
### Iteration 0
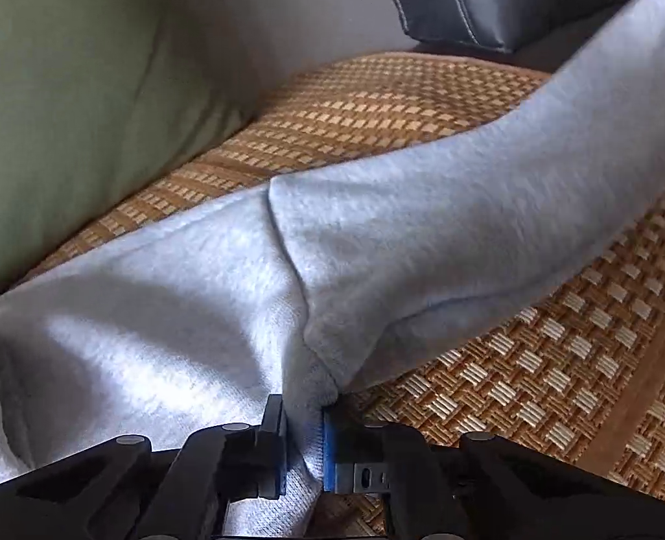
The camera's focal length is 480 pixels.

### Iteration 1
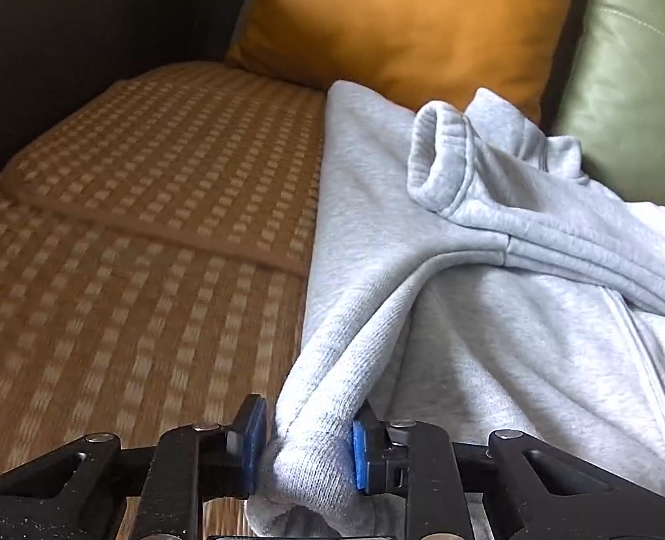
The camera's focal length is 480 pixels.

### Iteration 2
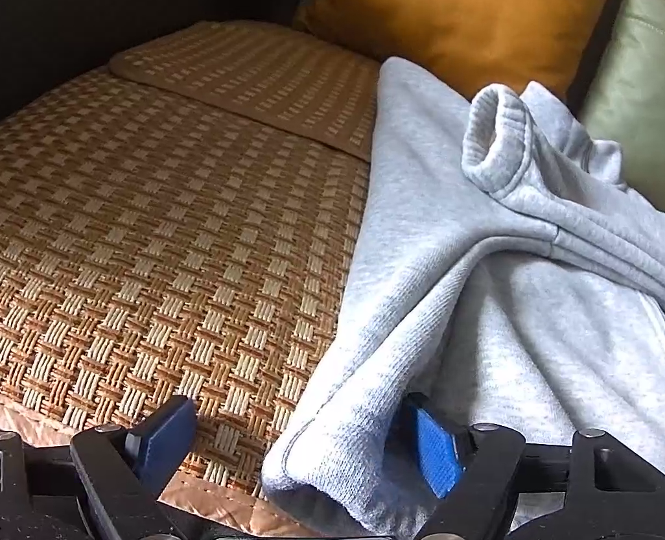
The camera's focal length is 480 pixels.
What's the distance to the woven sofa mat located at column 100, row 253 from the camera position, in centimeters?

19.2 cm.

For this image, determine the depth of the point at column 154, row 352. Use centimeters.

16.9 cm.

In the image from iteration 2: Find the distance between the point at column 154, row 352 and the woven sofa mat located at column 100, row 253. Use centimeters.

5.6 cm.

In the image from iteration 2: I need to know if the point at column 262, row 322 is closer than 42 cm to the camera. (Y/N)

Y.

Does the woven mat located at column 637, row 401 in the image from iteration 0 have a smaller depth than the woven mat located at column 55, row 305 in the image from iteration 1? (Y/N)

Y.

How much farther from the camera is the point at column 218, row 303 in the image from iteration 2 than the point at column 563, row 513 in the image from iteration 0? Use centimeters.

13.0 cm.

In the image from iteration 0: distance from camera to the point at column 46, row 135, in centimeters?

32.3 cm.

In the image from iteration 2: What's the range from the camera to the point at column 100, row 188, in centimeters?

22.2 cm.

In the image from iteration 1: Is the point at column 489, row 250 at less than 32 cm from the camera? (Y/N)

Y.

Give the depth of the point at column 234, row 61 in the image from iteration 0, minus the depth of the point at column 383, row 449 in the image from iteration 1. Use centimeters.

36.8 cm.

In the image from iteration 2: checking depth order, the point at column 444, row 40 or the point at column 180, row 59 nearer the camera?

The point at column 180, row 59.

